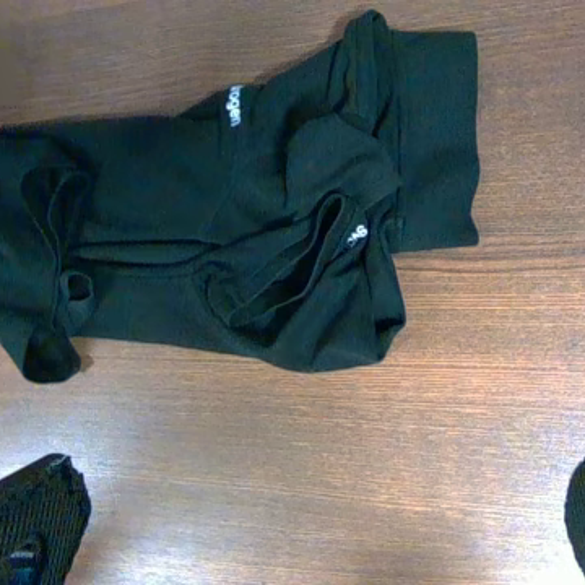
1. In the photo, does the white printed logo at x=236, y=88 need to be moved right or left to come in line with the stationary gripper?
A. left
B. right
B
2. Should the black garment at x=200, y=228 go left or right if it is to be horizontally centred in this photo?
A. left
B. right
B
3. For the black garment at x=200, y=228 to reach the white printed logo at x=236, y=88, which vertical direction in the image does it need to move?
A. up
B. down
A
